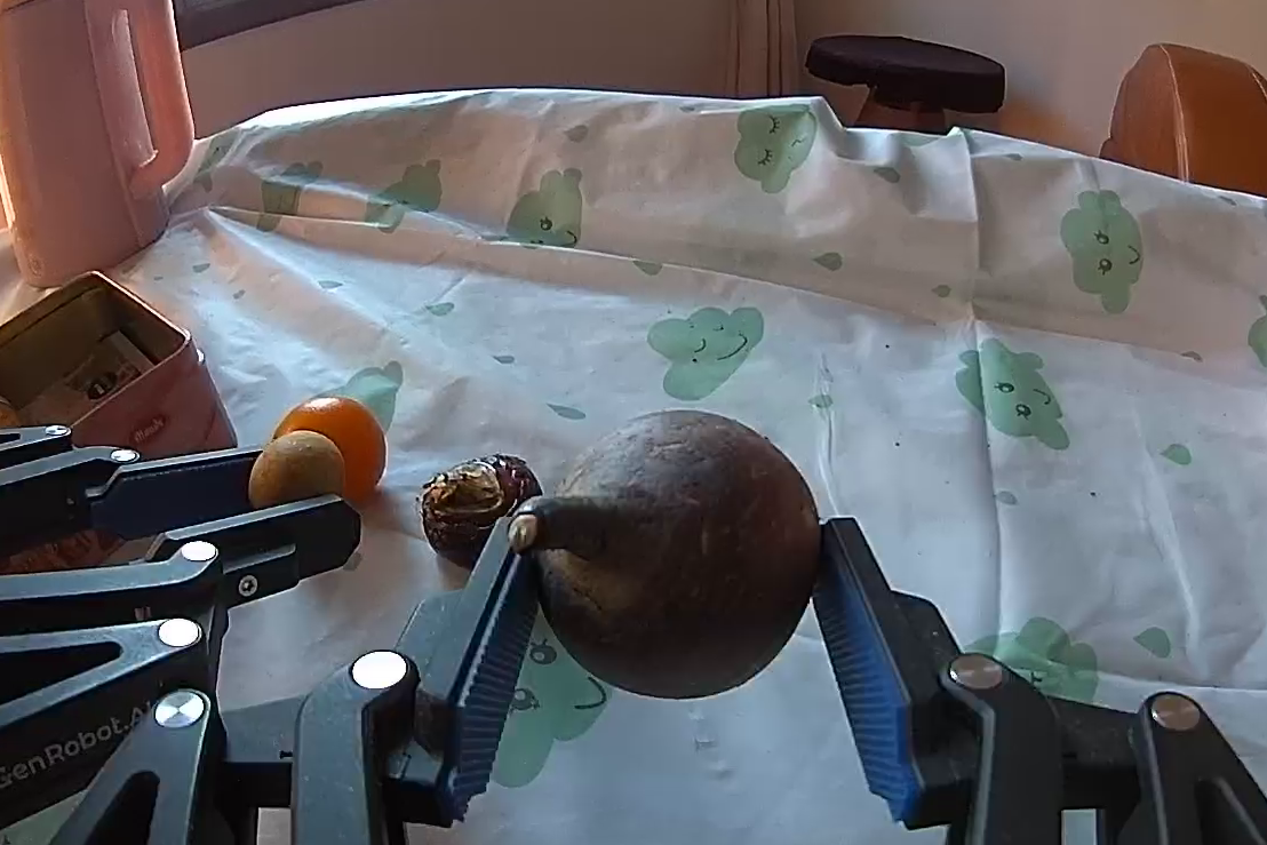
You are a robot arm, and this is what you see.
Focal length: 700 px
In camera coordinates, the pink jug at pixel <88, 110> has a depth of 0.327 metres.
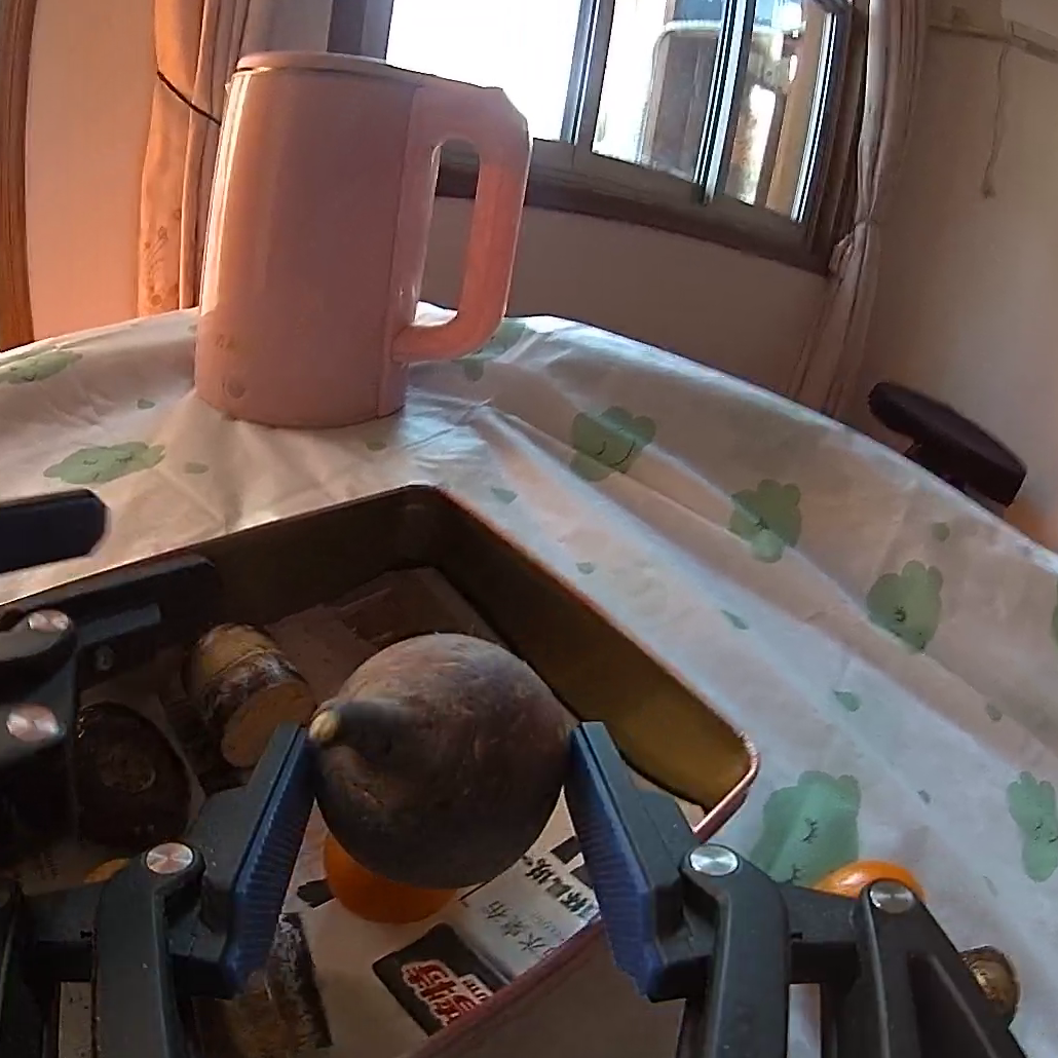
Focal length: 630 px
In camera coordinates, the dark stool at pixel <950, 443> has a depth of 1.326 metres.
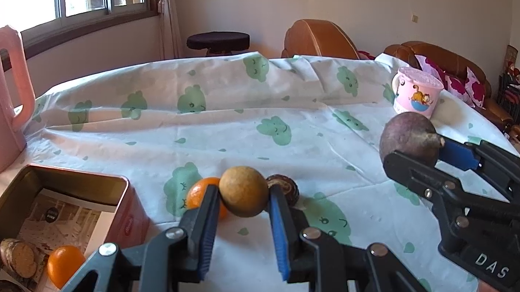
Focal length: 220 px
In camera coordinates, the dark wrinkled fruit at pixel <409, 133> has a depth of 0.109 metres.
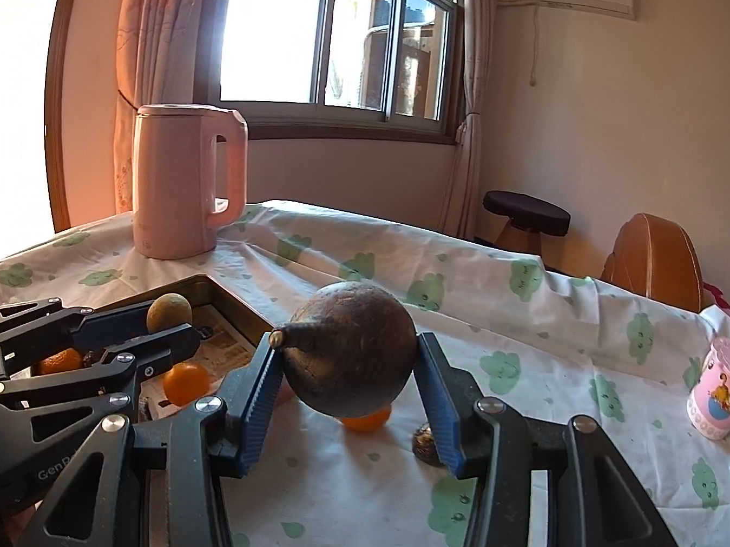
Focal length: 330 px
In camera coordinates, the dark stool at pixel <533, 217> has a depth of 1.702 metres.
